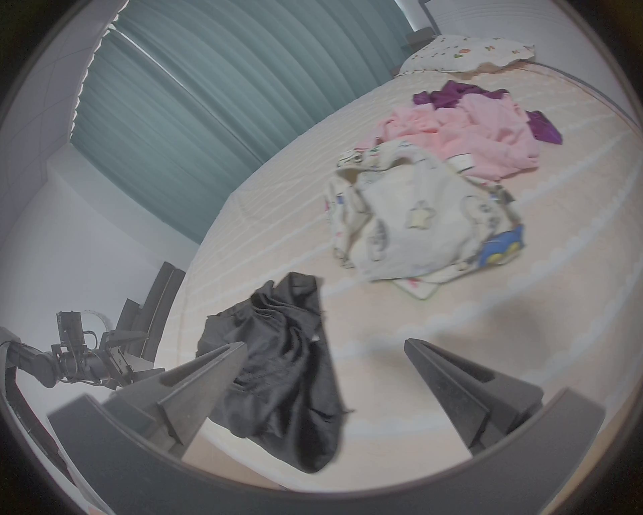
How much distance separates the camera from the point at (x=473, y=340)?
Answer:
Close to 105 mm.
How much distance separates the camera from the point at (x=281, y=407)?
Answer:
Close to 147 mm.
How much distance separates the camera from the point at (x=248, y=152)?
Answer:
Close to 1370 mm.
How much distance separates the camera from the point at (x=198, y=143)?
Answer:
Close to 1227 mm.
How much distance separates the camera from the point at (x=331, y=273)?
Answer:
Close to 236 mm.
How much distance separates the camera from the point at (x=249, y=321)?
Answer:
Close to 254 mm.
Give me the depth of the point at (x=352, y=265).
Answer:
215 mm from the camera.
